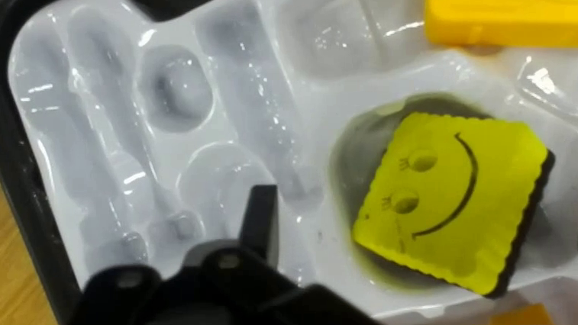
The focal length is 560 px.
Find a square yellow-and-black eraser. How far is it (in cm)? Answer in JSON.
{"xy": [454, 204], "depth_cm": 17.0}
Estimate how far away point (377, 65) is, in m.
0.184
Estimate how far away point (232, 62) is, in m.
0.183
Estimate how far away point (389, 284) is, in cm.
18.2
